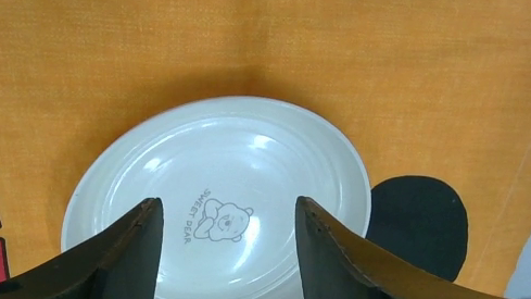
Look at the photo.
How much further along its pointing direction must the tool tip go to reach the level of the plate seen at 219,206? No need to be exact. 7 centimeters
